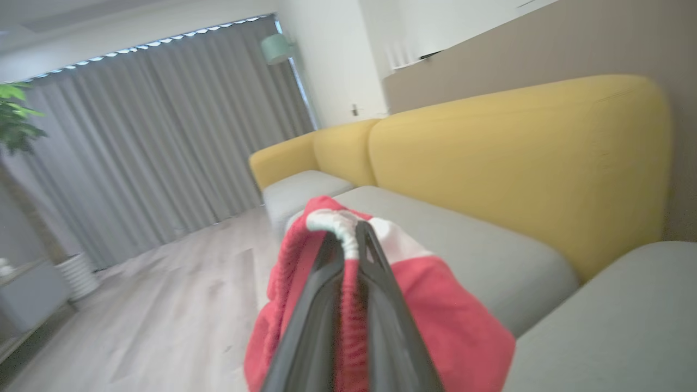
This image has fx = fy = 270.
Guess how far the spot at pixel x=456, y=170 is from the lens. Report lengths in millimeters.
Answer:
approx. 910 mm
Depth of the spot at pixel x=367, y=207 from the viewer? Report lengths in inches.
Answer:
approx. 45.4 in
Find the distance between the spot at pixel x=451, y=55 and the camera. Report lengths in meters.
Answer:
approx. 1.126 m
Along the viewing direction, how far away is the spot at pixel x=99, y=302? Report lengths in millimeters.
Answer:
approx. 2056 mm
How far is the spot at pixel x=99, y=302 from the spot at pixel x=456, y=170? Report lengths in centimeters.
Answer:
approx. 278.2 cm
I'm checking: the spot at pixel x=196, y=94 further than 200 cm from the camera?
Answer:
yes
